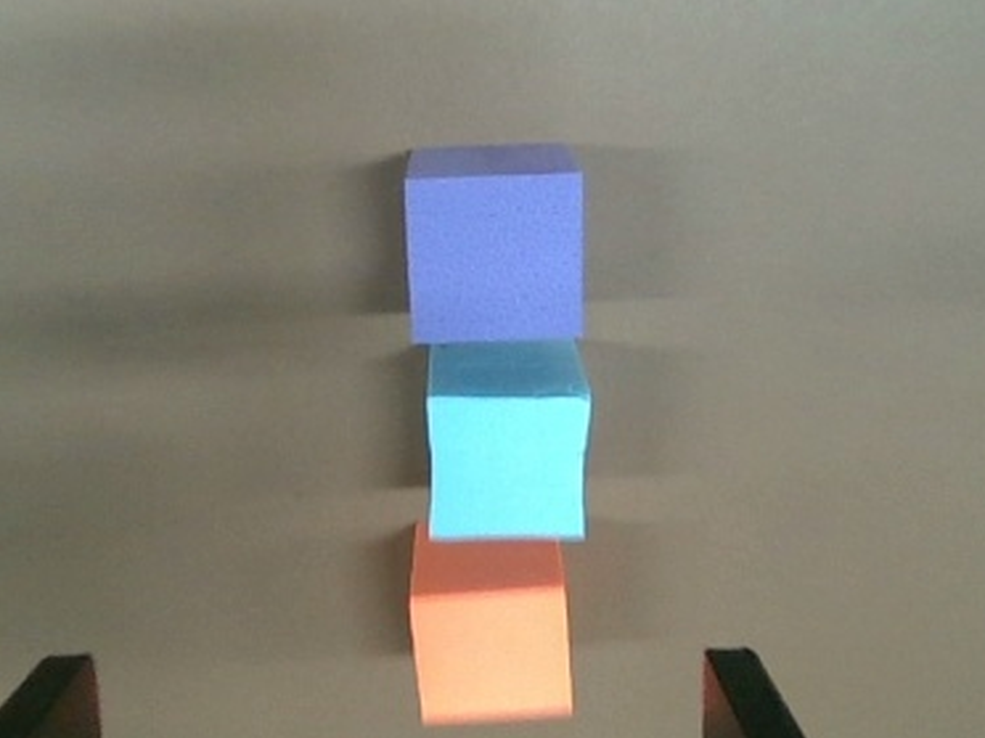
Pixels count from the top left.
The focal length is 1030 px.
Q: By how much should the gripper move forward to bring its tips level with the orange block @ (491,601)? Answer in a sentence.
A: The approach-axis offset between the TCP and the orange block @ (491,601) is 22.7 centimeters.
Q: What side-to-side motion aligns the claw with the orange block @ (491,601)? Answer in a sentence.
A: To line the gripper up with the orange block @ (491,601), it needs to move 2.1 centimeters right.
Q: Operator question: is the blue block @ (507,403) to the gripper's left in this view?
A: no
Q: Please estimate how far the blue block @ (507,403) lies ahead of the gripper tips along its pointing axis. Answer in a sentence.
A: Measured along the approach axis, the fingertips are short of the blue block @ (507,403) by 20.8 centimeters.
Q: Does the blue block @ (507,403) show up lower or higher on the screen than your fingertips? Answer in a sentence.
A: In the image, the blue block @ (507,403) appears higher than the fingertips.
